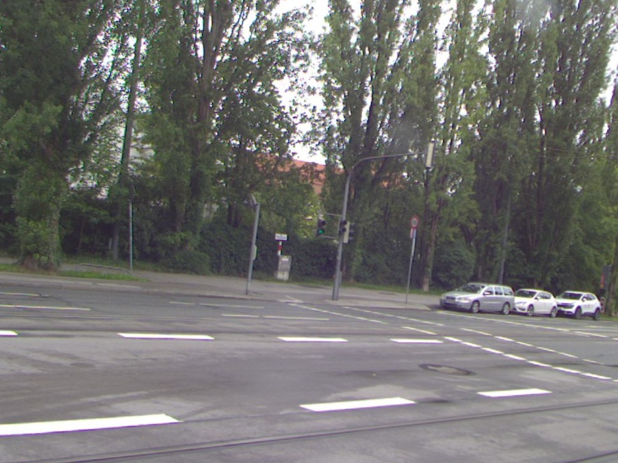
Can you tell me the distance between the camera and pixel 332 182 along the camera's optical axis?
37885 mm

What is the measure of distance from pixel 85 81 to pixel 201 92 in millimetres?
9346

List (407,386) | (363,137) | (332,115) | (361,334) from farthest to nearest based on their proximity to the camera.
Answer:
(332,115) > (363,137) > (361,334) > (407,386)

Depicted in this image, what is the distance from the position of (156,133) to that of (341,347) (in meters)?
19.0

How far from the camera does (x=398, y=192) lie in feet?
135

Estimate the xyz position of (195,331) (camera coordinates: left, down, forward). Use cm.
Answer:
(191, 164, 1159)

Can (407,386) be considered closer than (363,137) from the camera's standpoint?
Yes

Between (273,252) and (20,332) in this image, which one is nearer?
(20,332)

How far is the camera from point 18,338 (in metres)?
8.95

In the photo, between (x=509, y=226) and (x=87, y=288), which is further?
(x=509, y=226)

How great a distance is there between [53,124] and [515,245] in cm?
3913

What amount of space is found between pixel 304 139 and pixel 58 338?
27.4 m

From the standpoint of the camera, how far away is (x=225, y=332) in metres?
11.8

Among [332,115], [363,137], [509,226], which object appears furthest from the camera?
[509,226]

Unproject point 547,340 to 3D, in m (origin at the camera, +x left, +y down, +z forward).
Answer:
(-6.70, 2.91, 18.33)

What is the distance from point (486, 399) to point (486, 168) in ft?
136

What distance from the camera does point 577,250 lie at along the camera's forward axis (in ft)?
175

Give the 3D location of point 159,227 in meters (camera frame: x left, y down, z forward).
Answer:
(6.87, -0.15, 31.84)

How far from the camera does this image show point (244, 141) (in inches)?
1450

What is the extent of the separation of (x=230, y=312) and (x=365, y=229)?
29.1 metres

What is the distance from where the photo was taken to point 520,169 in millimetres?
44941

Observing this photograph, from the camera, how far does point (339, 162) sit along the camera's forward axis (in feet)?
130

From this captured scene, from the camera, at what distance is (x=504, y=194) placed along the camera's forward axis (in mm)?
46721
